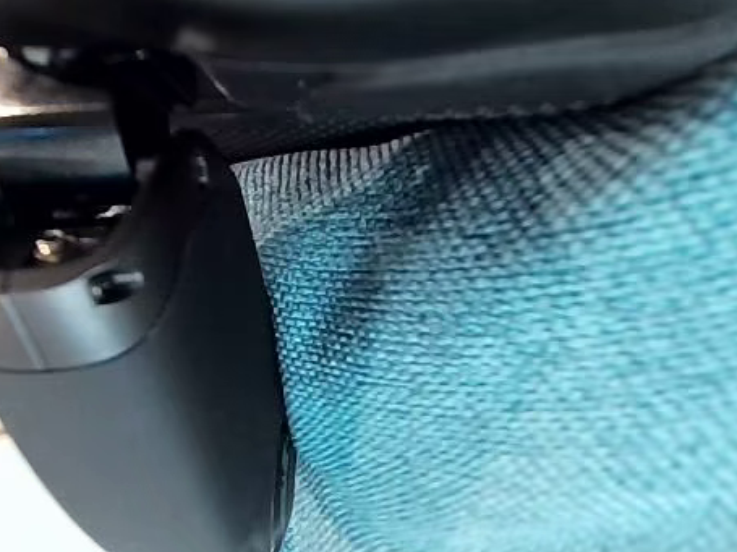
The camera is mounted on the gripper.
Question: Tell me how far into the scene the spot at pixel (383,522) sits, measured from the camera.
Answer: 2.6 inches.

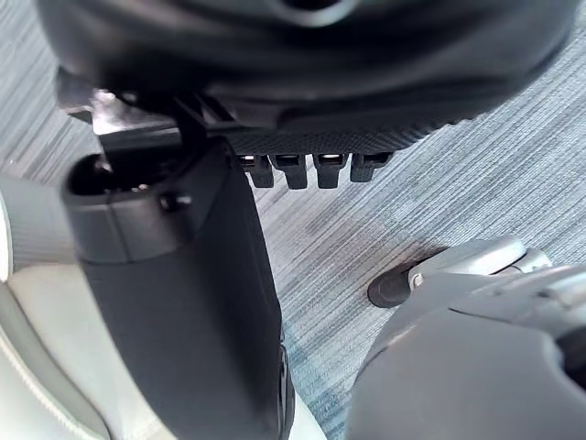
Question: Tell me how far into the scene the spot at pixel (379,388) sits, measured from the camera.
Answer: 3.4 inches.

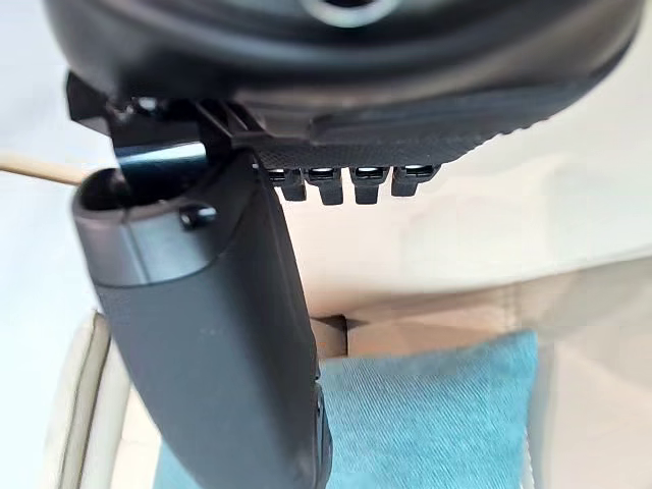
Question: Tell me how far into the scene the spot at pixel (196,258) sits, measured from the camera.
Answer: 1.9 inches.

